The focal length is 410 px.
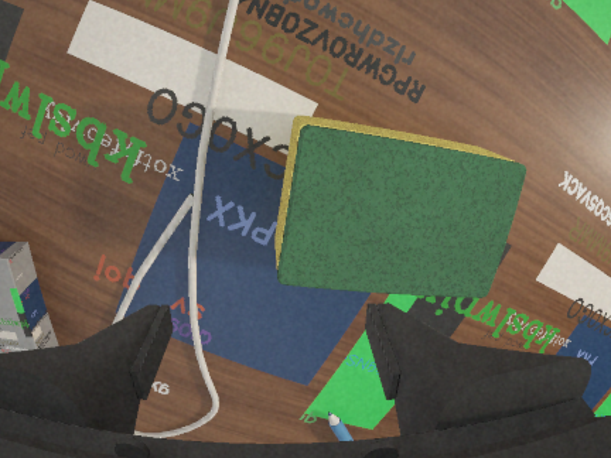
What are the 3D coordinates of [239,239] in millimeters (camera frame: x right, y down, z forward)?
(-30, 5, 187)

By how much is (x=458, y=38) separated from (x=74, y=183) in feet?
0.62

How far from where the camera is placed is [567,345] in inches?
9.56

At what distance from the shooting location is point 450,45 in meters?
0.16

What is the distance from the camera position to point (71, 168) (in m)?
0.17

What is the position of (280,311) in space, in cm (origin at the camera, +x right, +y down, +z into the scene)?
(-1.2, 4.2, 20.4)

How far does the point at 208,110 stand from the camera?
0.526ft

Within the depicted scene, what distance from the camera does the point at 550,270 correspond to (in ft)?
0.70

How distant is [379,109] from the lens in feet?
0.56

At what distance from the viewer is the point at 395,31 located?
0.16 meters

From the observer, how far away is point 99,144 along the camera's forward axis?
0.16 metres

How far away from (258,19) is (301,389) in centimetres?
19.5

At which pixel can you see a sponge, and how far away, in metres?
[392,211], 0.146 metres
